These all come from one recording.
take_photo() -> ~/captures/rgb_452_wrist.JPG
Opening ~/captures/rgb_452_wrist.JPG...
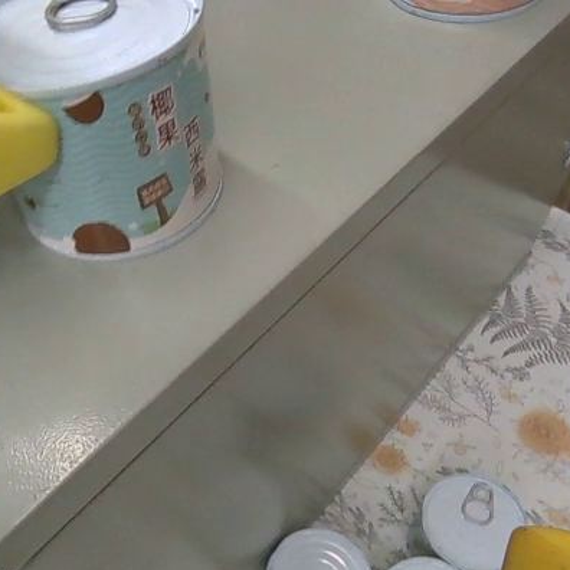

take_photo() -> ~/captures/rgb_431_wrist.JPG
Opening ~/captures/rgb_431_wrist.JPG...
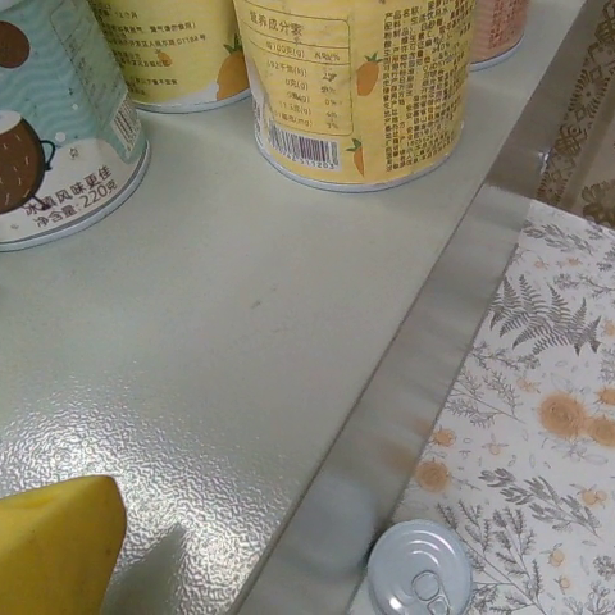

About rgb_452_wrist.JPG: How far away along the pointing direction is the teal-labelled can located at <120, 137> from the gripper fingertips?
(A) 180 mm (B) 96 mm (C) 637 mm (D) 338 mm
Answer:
B
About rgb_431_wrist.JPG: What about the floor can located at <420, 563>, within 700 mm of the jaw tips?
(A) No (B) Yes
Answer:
B
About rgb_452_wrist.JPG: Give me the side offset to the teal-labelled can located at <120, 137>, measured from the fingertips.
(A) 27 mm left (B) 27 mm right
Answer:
A
